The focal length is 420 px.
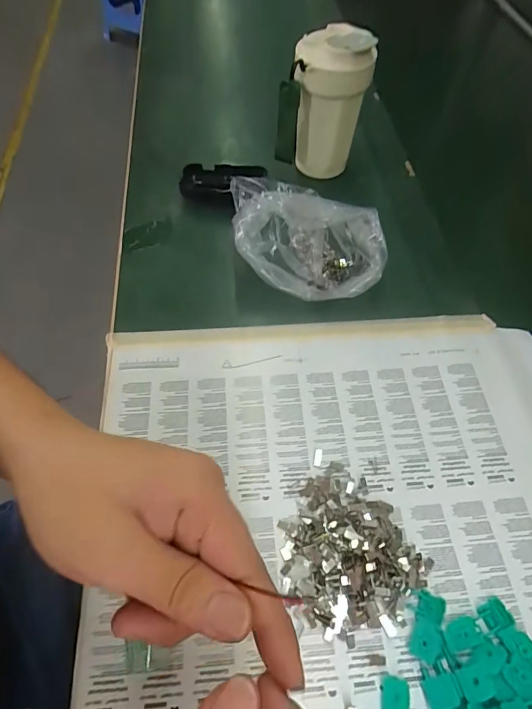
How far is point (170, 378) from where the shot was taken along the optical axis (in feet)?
1.334

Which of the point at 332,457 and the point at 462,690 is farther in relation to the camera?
the point at 332,457

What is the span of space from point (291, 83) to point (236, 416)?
0.386 meters

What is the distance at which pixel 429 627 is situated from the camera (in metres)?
0.299

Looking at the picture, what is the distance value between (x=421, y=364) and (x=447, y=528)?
0.153 metres

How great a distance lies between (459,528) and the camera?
0.342 m

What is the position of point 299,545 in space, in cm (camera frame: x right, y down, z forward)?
(2.6, 14.8, 32.7)

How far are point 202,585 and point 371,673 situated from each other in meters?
0.206

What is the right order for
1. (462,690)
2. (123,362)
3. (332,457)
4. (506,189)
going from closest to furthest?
(462,690)
(332,457)
(123,362)
(506,189)

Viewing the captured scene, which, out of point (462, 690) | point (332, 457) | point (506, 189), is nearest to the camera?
point (462, 690)

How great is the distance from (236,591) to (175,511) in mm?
39

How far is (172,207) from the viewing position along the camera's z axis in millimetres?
522

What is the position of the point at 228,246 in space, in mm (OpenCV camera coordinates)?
(-45, -129, 508)

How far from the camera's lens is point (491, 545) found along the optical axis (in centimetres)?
33.4

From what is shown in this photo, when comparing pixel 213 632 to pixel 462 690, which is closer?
pixel 213 632

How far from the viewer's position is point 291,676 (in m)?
0.166

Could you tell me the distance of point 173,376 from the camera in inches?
16.06

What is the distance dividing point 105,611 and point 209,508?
0.203 meters

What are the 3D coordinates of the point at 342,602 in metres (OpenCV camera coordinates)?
(0.055, 0.178, 0.304)

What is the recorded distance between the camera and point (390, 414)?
0.395 meters

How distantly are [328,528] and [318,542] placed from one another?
13 millimetres

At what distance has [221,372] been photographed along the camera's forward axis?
41.0cm

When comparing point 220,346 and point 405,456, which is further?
point 220,346
